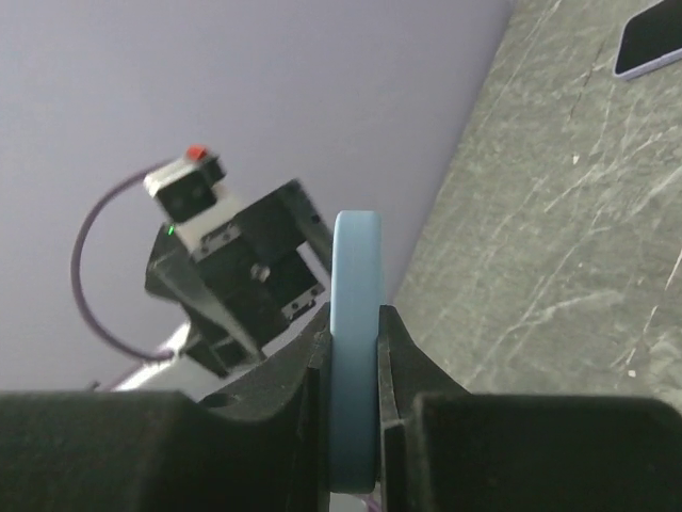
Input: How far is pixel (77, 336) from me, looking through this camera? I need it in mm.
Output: About 825 millimetres.
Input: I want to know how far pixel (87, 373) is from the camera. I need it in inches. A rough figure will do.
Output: About 33 inches.
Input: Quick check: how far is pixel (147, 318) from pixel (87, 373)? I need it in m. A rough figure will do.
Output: About 0.15 metres.
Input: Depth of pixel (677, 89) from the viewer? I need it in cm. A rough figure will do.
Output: About 41 centimetres.
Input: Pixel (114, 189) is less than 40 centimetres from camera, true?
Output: No.
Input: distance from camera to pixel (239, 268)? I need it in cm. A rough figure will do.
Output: About 38 centimetres.
